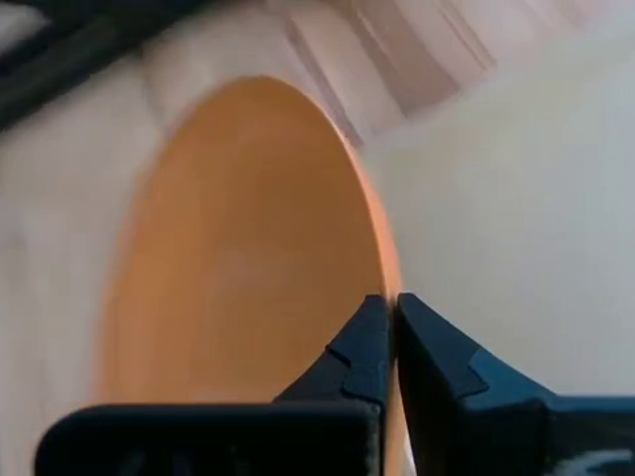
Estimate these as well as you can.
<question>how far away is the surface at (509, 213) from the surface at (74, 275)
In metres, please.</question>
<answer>My estimate is 0.304 m.</answer>
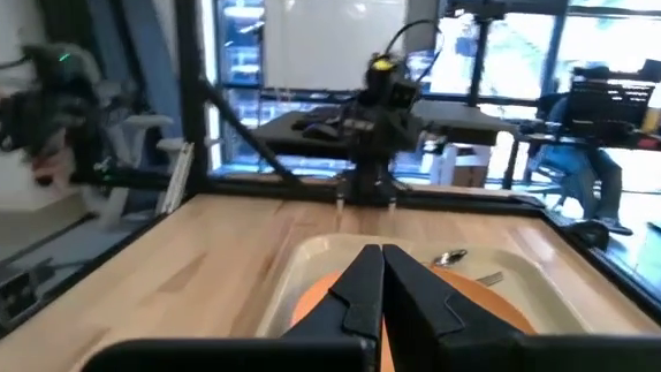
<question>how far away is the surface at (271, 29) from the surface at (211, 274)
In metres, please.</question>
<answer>My estimate is 3.187 m.</answer>
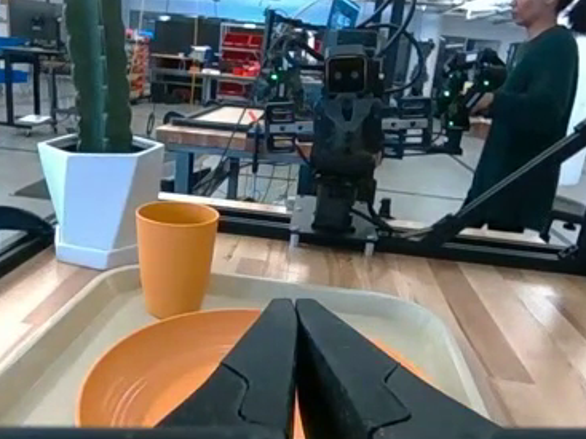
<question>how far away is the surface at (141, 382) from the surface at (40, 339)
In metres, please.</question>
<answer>My estimate is 0.098 m.</answer>
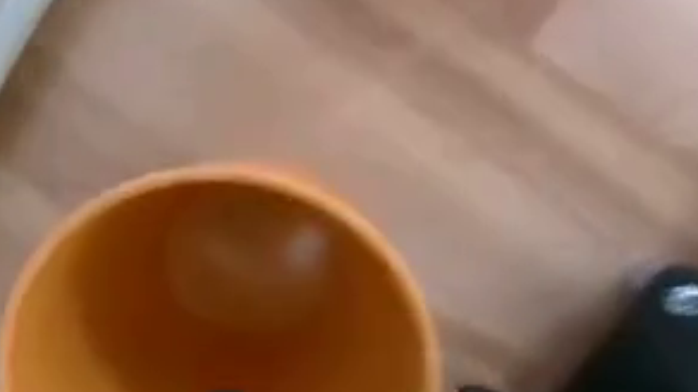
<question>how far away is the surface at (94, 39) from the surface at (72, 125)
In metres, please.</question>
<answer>My estimate is 0.025 m.</answer>
